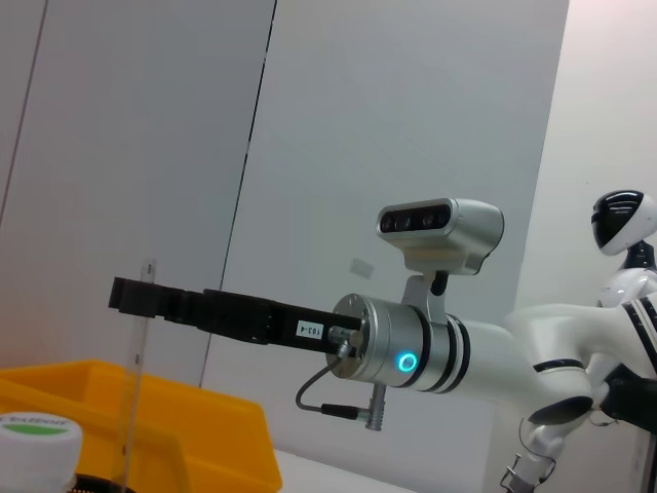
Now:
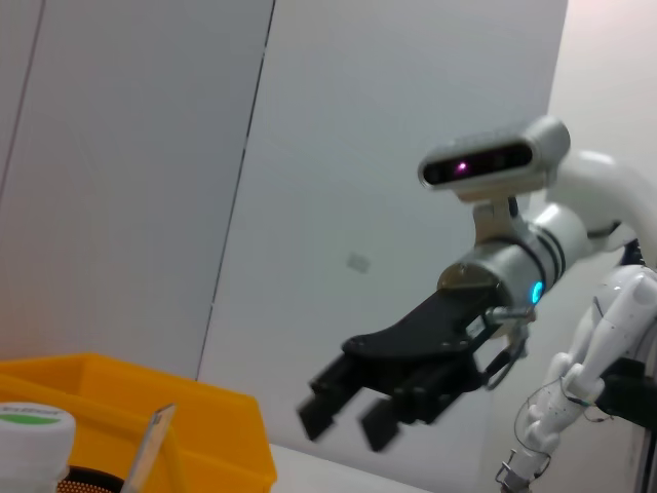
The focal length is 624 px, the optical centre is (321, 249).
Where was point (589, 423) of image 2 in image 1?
[595, 427]
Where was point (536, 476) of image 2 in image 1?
[541, 481]
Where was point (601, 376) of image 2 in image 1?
[605, 380]
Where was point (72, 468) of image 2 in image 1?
[79, 477]
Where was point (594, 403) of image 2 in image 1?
[599, 408]
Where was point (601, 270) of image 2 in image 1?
[604, 273]
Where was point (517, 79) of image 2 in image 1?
[520, 83]
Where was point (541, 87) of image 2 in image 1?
[543, 91]
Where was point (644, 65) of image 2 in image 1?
[645, 68]
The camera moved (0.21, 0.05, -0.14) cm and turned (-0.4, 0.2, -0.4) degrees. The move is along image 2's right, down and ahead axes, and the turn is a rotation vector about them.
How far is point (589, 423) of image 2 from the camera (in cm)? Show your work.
In image 1: (595, 427)
Lens distortion: small
Corrected for the turn = (595, 427) rotated by (0.4, -0.2, 0.4) degrees = (591, 424)
Disparity in x = 591 - 589 = 2 px, too small to triangulate
Depth by eye: about 212.4 cm
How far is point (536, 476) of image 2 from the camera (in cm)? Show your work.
In image 1: (541, 481)
Lens distortion: small
Corrected for the turn = (541, 481) rotated by (0.4, -0.2, 0.4) degrees = (536, 477)
Disparity in y = 477 - 476 = 1 px, too small to triangulate
Depth by eye: about 184.0 cm
